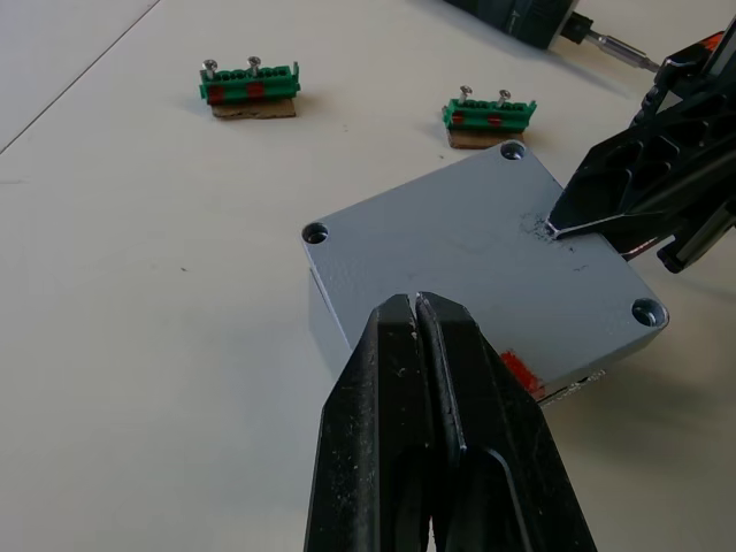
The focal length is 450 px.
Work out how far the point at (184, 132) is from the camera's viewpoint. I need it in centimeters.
21.2 cm

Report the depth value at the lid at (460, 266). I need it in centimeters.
12.2 cm

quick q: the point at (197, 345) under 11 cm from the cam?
no

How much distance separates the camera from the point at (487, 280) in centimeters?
12.0 cm

